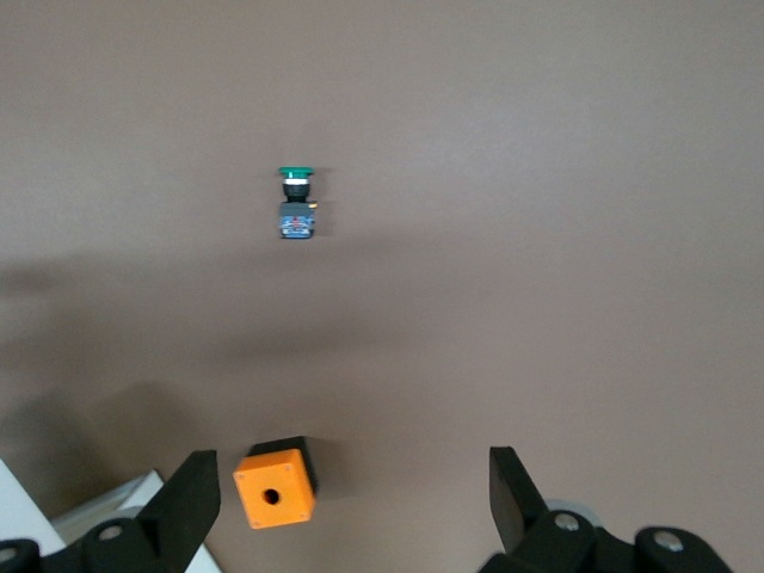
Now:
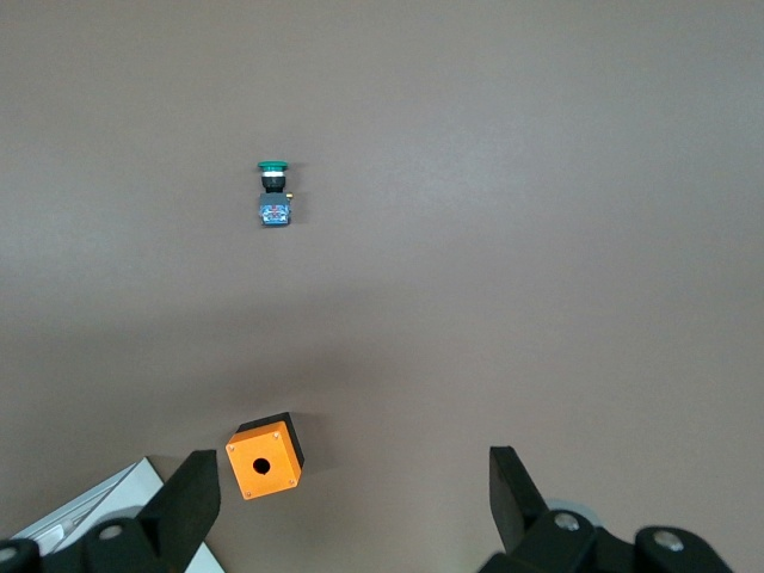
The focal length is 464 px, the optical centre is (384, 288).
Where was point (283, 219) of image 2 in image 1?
[305, 232]
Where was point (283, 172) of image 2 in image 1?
[307, 179]
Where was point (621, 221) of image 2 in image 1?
[696, 252]
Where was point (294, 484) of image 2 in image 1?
[306, 517]
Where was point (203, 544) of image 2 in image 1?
[212, 559]
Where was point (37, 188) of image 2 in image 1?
[44, 183]
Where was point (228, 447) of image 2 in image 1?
[237, 474]
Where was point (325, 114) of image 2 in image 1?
[357, 113]
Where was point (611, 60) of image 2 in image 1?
[707, 58]
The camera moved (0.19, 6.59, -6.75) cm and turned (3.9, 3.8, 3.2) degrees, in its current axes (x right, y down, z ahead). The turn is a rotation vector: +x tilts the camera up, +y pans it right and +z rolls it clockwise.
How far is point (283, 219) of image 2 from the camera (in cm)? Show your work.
Same point in image 1: (305, 232)
Lens distortion: small
Without the rotation = (305, 232) rotated by (-3.9, -3.8, -3.2) degrees = (271, 269)
Disparity in y = 269 - 219 = 50 px
Pixels from centre = 269 - 288 = -19 px
Depth = (focal length * move down - pixels from centre * move ahead) / disparity = (464 * 6.59 - (-19) * (-6.75)) / 50 = (3057.76 - 128.25) / 50 = 2929.51 / 50 = 58.6 cm
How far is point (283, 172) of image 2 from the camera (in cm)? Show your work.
Same point in image 1: (307, 179)
Lens distortion: small
Without the rotation = (307, 179) rotated by (-3.9, -3.8, -3.2) degrees = (271, 216)
Disparity in y = 216 - 172 = 44 px
Pixels from centre = 216 - 288 = -72 px
Depth = (focal length * move down - pixels from centre * move ahead) / disparity = (464 * 6.59 - (-72) * (-6.75)) / 44 = (3057.76 - 486) / 44 = 2571.76 / 44 = 58.4 cm
